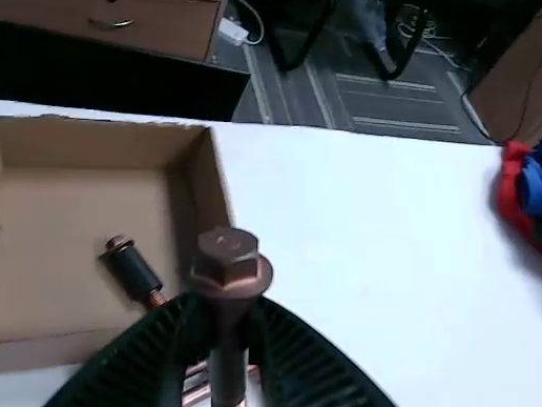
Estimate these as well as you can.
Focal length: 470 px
Operator: Along the viewing direction, how far away is the table @ [387, 286] in cm? Roughly is fine. Number only.
Robot: 41
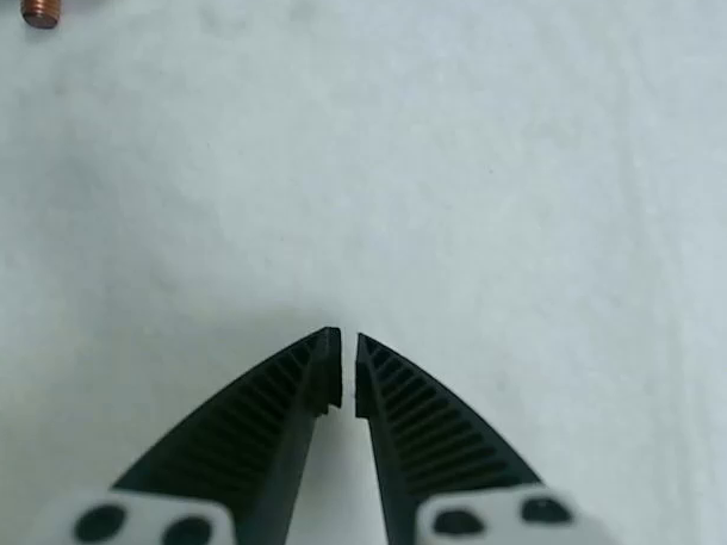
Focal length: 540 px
Operator: Along the viewing direction, how far away is the white table @ [515, 163] in cm? Roughly is fine. Number only.
Robot: 14
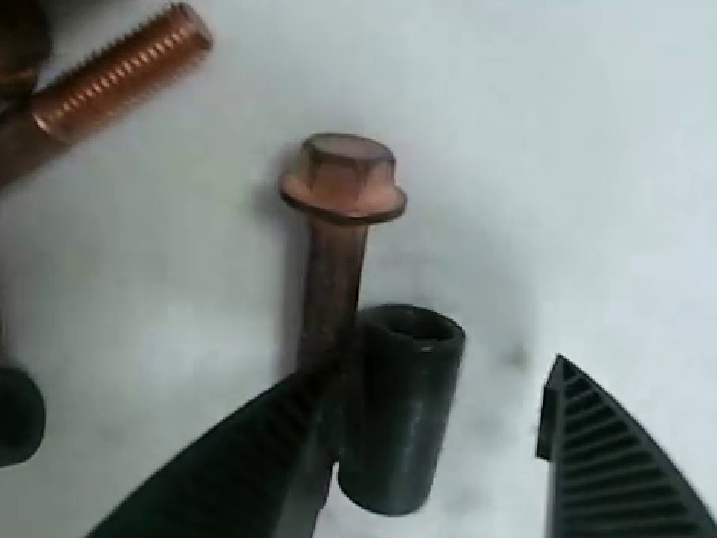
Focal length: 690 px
Operator: Along the viewing direction, how far away is point [84, 361] in cm? Roughly is fine. Number only.
Robot: 15
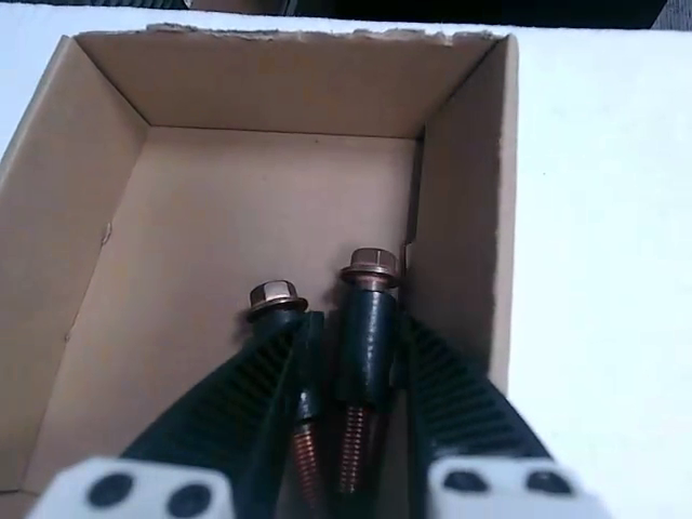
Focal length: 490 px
Operator: Along the viewing direction, how far away is the sleeved bolt @ [366, 356] in cm? Roughly is fine. Number only.
Robot: 14
